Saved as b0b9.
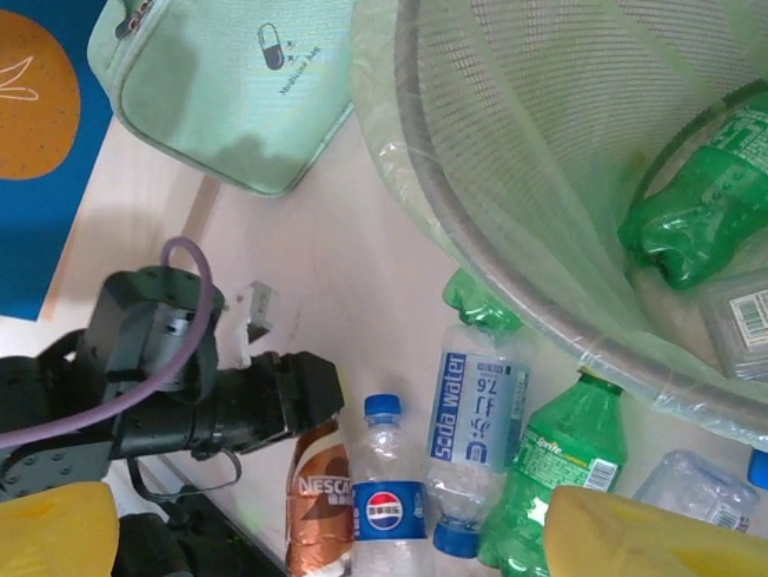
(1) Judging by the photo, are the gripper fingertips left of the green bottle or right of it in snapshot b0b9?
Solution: Left
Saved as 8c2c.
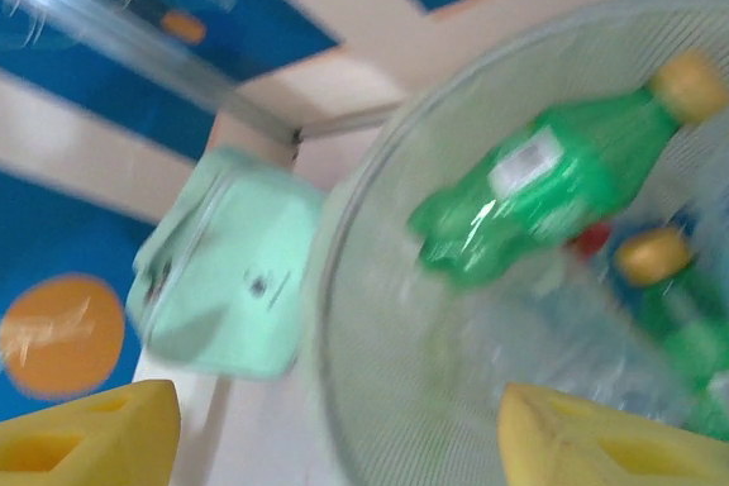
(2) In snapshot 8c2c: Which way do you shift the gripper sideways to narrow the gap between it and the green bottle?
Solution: Right
